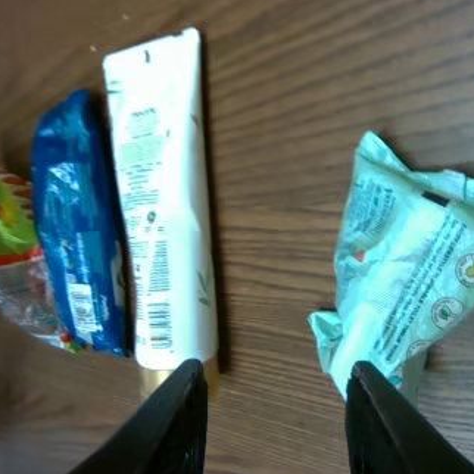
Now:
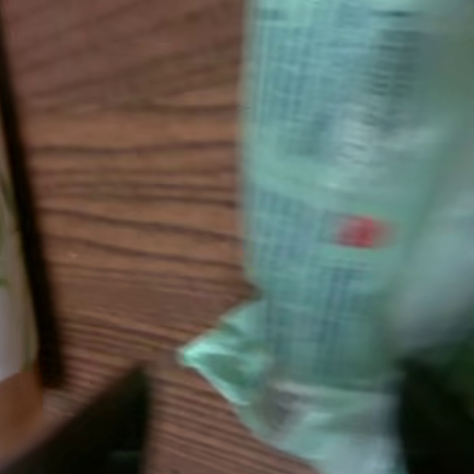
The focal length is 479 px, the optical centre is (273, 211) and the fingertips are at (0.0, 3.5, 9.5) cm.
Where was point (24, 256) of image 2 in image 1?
[215, 289]
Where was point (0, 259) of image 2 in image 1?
[208, 291]
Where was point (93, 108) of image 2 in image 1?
[265, 207]
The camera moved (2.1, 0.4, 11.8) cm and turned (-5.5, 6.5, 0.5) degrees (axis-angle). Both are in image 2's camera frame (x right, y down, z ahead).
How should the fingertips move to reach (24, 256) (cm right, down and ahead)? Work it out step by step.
In image 1: (215, 289)
Lens distortion: small
Corrected for the turn = (215, 289) rotated by (5.5, -6.5, -0.5) degrees = (160, 244)
Shift in x = 160 - 24 = 136 px
Pixels from centre = 160 - 273 = -113 px
Depth = (focal length · move right - pixels from centre · move ahead) / shift = (479 · 2.1 - (-113) · 11.8) / 136 = (1005.9 - (-1333.4)) / 136 = 2339.3 / 136 = 17.2 cm
Right of the camera = (x - centre x) · depth / focal length = (24 - 273) · 17.2 / 479 = -8.9 cm
Down from the camera = (y - centre y) · depth / focal length = (256 - 211) · 17.2 / 479 = 1.6 cm
From the fingertips = (right, down, depth) - fingertips = (-8.9, 1.6, 17.2) - (0.0, 3.5, 9.5) = (-8.9, -1.9, 7.7) cm
Would closing now pinch that exact spot? no
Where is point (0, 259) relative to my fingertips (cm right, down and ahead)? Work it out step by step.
In image 1: (208, 291)
Lens distortion: small
Corrected for the turn = (208, 291) rotated by (5.5, -6.5, -0.5) degrees = (153, 246)
Shift in x = 153 - 0 = 153 px
Pixels from centre = 153 - 273 = -120 px
Depth = (focal length · move right - pixels from centre · move ahead) / shift = (479 · 2.1 - (-120) · 11.8) / 153 = (1005.9 - (-1416)) / 153 = 2421.9 / 153 = 15.8 cm
Right of the camera = (x - centre x) · depth / focal length = (0 - 273) · 15.8 / 479 = -9.0 cm
Down from the camera = (y - centre y) · depth / focal length = (259 - 211) · 15.8 / 479 = 1.6 cm
From the fingertips = (right, down, depth) - fingertips = (-9.0, 1.6, 15.8) - (0.0, 3.5, 9.5) = (-9.0, -1.9, 6.3) cm
Would closing now pinch that exact spot? no
